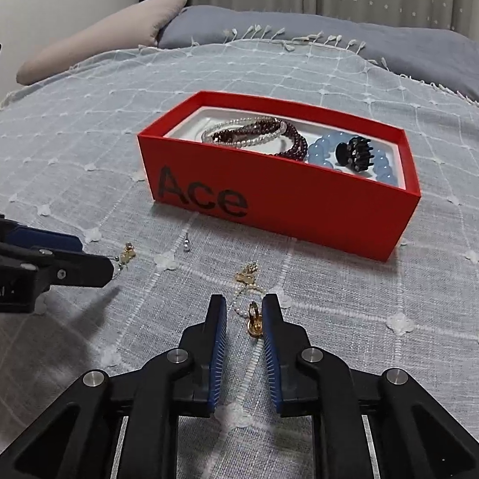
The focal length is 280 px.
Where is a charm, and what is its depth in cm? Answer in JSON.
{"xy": [255, 326], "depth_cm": 14.0}
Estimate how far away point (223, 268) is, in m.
0.167
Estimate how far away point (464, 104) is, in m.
0.426
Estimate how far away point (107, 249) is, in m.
0.178
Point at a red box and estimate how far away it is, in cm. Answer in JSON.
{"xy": [350, 212], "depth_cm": 15.0}
